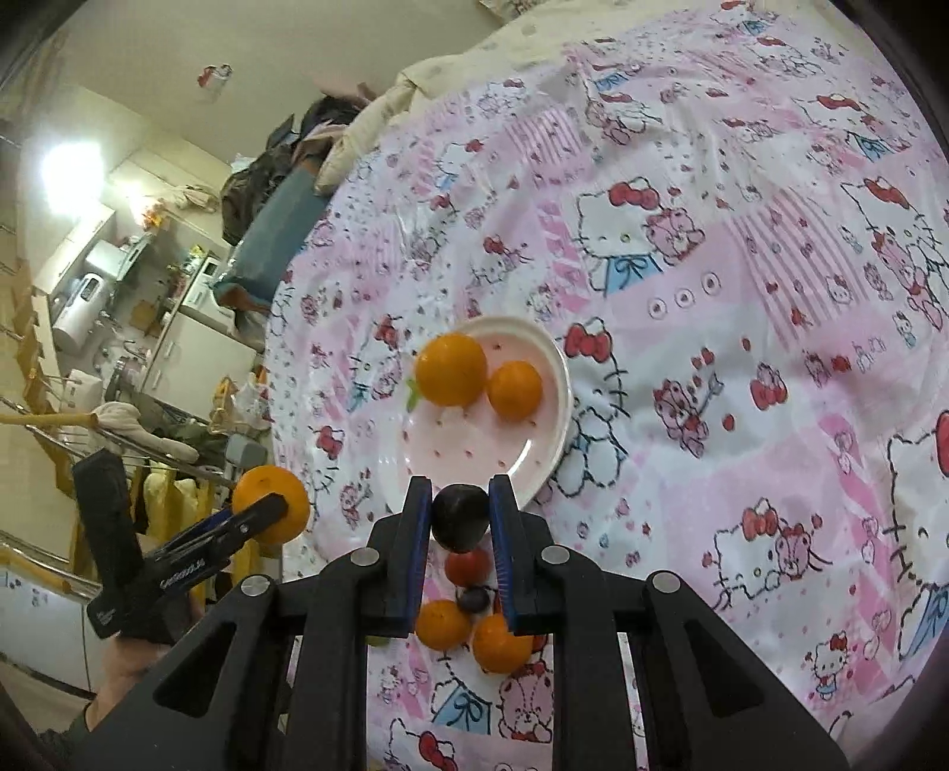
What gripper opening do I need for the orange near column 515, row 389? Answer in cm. 4.5 centimetres
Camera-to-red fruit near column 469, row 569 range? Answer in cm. 24.4 centimetres
